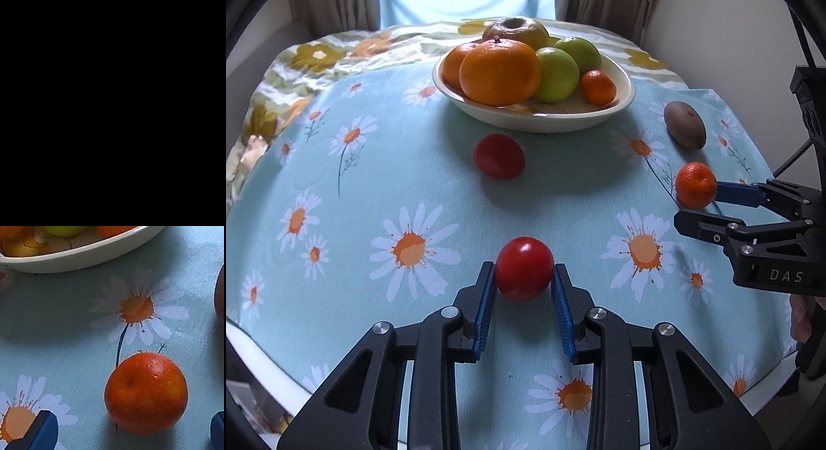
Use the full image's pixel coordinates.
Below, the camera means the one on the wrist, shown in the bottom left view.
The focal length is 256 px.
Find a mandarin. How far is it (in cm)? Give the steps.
Location: (146, 392)
Edges: (104, 392), (188, 392)
Apparent size = 188 - 104 = 84 px
True size ~ 3.7 cm
Distance from the camera = focal length * true size / apparent size = 256 * 3.7 / 84 = 11.3 cm
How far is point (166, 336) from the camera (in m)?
0.151
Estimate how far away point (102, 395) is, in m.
0.138
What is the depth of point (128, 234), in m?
0.143
